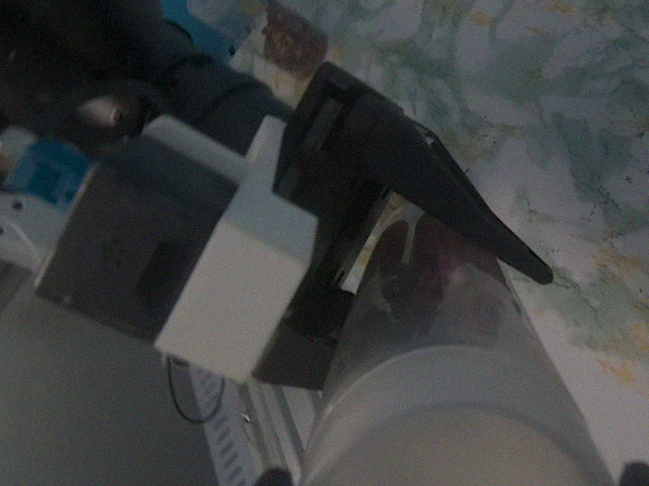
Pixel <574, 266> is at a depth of 33.0 centimeters.
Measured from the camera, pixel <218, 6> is 47.2 centimeters away.
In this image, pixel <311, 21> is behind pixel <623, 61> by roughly 24.0 centimeters.
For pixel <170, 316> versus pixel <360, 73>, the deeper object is pixel <360, 73>.
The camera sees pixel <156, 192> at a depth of 11.6 centimeters.
